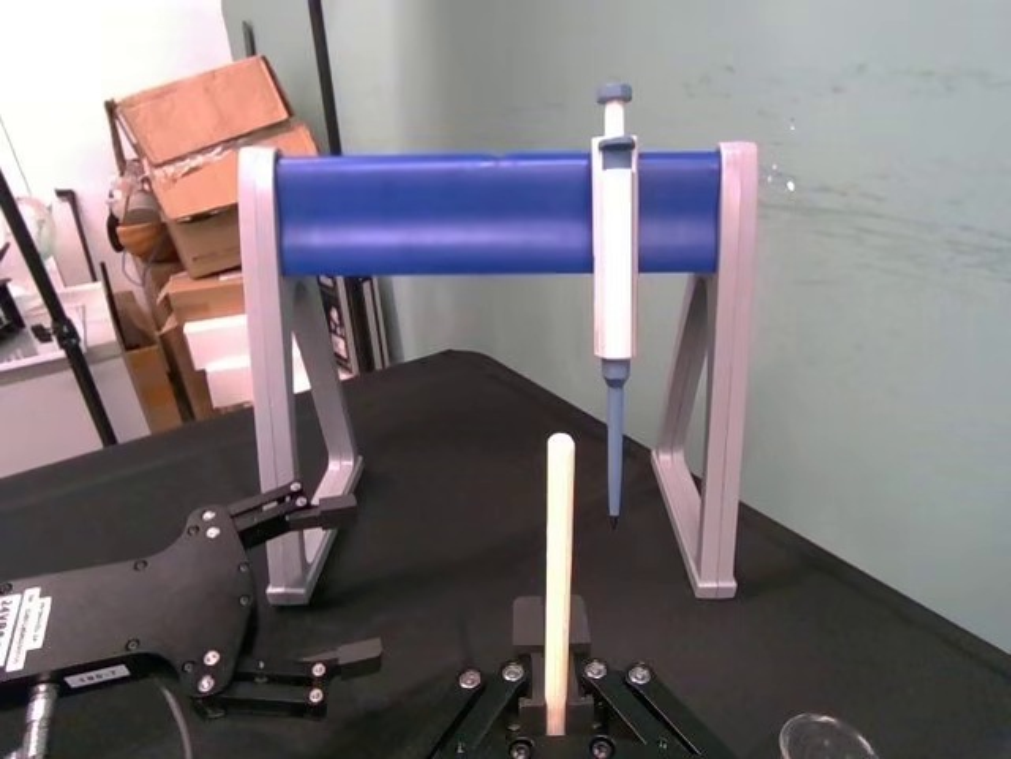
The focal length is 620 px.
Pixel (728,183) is 25.4 centimeters above the work surface.
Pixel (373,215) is 24.0 centimeters above the work surface.
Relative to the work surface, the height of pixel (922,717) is 0.0 centimeters.
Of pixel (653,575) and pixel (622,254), pixel (622,254) is higher.
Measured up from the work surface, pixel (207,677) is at 10.7 centimeters.
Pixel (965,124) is 26.5 centimeters above the work surface.
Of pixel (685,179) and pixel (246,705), pixel (685,179) is higher.
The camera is 31.5 centimeters above the work surface.
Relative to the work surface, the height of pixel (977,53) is 31.9 centimeters.
